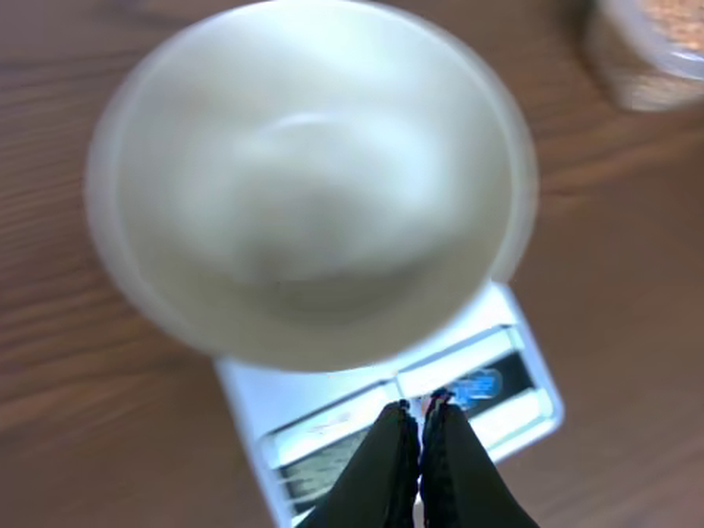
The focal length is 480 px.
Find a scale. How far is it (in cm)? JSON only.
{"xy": [305, 415], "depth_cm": 23.7}
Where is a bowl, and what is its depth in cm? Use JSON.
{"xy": [311, 173], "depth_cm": 25.6}
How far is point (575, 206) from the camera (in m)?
0.32
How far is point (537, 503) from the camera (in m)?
0.26
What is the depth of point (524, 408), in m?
0.26
